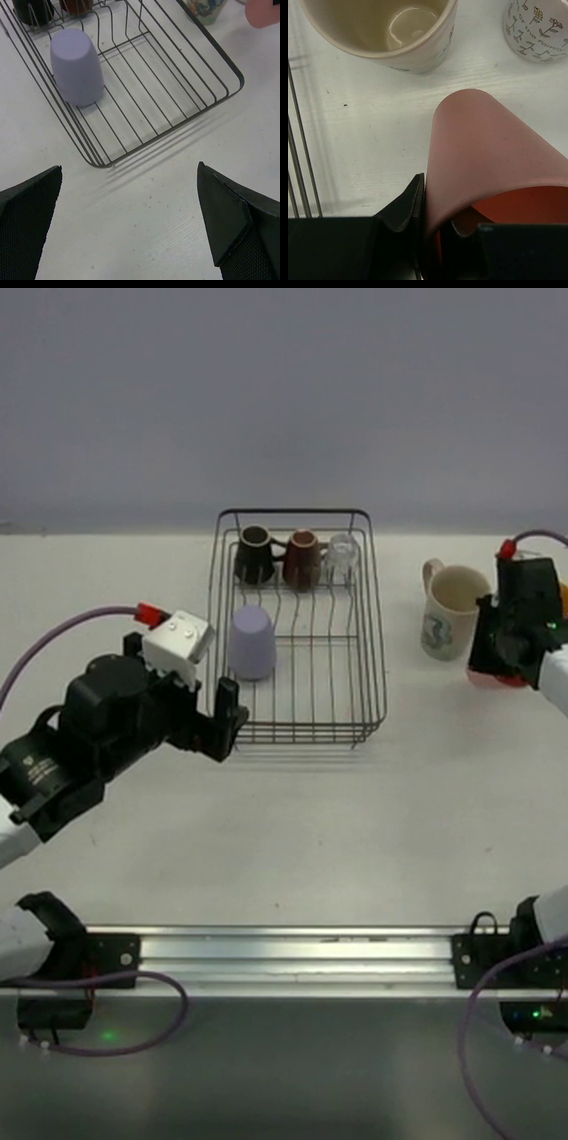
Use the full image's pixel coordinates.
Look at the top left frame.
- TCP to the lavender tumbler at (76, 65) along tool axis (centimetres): 19.0
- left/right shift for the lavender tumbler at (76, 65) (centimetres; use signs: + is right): -7.5
